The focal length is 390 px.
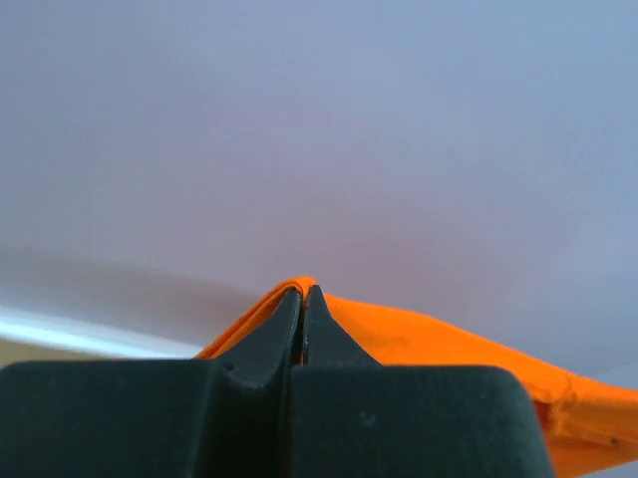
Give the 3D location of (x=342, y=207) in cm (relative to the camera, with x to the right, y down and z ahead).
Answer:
(2.0, -3.5, 37.8)

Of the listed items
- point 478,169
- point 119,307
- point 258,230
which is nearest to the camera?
point 478,169

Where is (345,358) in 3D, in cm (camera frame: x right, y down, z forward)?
(0.5, 2.3, 7.9)

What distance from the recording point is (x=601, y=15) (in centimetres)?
26.4

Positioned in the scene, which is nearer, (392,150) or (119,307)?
(392,150)

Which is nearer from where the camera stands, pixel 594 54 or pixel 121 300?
pixel 594 54

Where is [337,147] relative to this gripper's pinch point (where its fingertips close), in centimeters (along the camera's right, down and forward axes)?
(2.0, -9.9, 17.7)

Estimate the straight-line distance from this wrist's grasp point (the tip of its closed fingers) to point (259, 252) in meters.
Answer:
0.28

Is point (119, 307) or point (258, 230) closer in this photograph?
point (258, 230)

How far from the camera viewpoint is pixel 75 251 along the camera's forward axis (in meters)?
0.40

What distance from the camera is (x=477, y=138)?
0.33 meters

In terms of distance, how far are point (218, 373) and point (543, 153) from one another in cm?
38.7

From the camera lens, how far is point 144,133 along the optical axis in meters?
0.30

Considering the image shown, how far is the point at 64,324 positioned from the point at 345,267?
361mm

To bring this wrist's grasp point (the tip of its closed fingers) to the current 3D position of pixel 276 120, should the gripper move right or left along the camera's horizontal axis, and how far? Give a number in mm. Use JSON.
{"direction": "left", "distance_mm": 29}

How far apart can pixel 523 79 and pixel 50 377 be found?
1.128ft

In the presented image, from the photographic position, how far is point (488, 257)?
456 mm

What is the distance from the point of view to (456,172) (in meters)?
0.36

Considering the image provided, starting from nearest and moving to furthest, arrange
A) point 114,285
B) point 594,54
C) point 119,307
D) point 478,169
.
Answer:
point 594,54, point 478,169, point 114,285, point 119,307

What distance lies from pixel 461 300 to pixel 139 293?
0.41 metres

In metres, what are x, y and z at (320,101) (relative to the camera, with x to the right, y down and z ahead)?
(-0.001, -0.108, 0.294)

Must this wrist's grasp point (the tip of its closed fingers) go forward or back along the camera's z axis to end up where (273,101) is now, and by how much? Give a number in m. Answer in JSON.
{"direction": "forward", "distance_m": 0.141}

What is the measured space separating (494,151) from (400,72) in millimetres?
122

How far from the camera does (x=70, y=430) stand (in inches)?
1.17

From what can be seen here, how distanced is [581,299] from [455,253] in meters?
0.25

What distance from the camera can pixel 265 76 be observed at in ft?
0.91

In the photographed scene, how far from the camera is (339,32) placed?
25.8 cm
